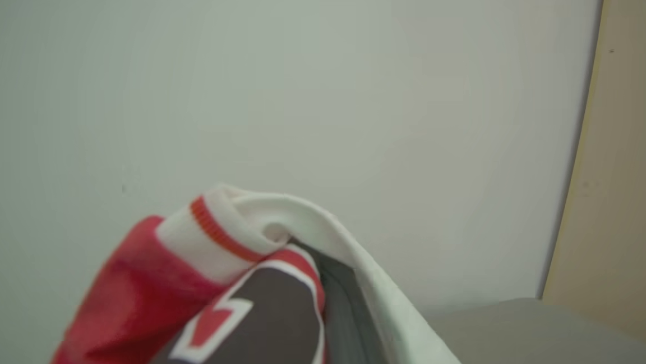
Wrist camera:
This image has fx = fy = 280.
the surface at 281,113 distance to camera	55 cm
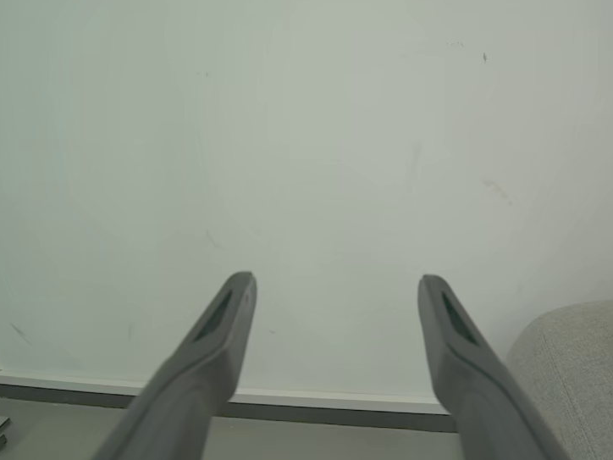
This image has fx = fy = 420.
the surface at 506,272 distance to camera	57 cm
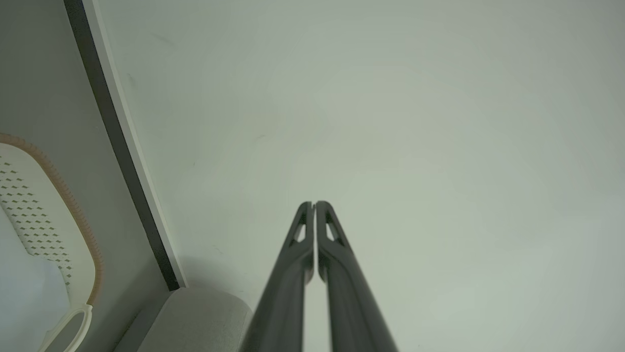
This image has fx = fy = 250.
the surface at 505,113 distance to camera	51 cm
